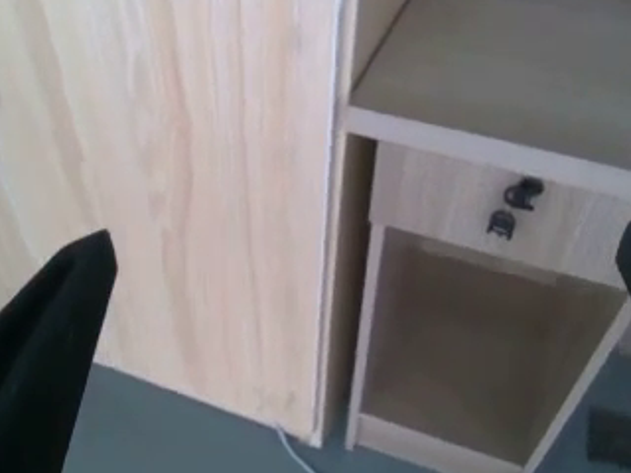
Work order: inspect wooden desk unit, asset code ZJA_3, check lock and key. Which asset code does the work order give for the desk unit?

The work order gives the asset code ZJA_3.

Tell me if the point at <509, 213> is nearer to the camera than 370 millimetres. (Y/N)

N

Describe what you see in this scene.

A large pale wooden panel stands on the left, next to a light wooden unit with a drawer-like front and an open compartment beneath it. Two small dark items are on that front, and a thin white cable lies on the blue-grey floor. Dark gripper fingers show at the edges of the view.

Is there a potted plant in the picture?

No, there isn't one.

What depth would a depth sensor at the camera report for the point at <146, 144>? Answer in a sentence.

The point at <146, 144> lies at roughly 646 millimetres from the camera.

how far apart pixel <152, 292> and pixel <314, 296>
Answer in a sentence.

From pixel <152, 292> to pixel <314, 296> it is 224 millimetres.

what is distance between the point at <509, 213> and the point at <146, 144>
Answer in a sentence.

The direct distance between the point at <509, 213> and the point at <146, 144> works out to 354 millimetres.

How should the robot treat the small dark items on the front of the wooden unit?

Grip them gently and avoid forcing or twisting them hard, so they don't bend or break.

